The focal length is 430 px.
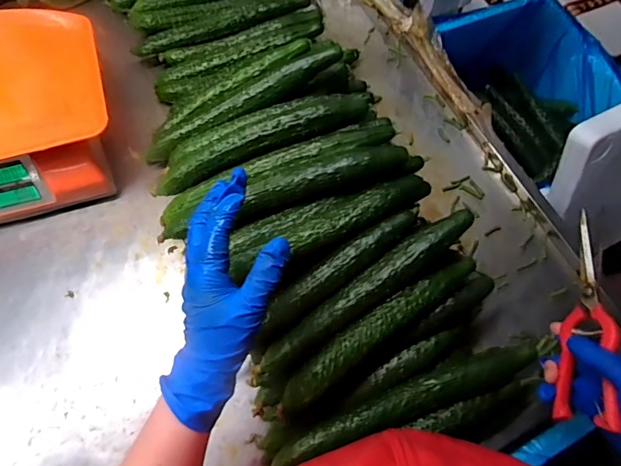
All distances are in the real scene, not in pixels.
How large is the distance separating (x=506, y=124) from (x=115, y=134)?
0.763 metres

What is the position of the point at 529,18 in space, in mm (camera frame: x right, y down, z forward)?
(494, -484, 982)

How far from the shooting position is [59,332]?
1.819ft

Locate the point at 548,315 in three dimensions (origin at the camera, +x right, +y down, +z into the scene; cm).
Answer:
(31.8, 11.0, 58.2)

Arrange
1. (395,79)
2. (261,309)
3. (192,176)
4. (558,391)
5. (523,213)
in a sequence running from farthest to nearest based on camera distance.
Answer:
(395,79) → (523,213) → (192,176) → (558,391) → (261,309)

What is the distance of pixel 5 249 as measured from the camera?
0.598m

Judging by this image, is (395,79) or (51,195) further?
(395,79)

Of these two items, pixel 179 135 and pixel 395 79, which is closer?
pixel 179 135

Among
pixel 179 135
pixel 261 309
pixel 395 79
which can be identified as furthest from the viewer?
pixel 395 79

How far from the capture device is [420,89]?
0.710 meters

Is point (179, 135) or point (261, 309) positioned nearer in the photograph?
point (261, 309)

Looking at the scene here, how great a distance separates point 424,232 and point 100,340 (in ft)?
1.398

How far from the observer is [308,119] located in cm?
48.7

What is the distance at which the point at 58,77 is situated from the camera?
0.551 m

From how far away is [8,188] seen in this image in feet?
1.836

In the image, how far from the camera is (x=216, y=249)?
12.67 inches

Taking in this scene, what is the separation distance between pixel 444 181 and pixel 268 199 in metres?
0.320

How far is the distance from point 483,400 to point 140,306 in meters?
0.436

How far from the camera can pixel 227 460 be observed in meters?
0.501

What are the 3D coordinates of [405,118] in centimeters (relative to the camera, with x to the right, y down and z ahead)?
(15.1, -18.2, 68.7)

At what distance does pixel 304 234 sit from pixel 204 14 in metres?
0.468

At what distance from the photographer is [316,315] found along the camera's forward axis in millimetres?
451

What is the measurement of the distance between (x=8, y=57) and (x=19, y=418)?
0.456 metres
